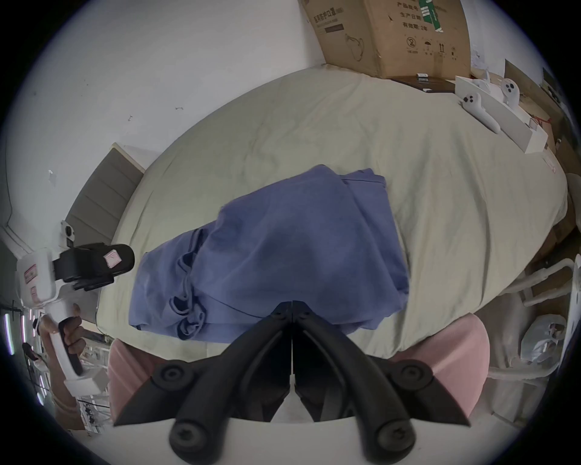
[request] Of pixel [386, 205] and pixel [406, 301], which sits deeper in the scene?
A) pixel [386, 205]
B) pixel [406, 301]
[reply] A)
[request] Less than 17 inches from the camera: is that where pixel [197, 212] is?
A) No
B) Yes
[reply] B)
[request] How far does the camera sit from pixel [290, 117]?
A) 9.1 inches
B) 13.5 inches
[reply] B)
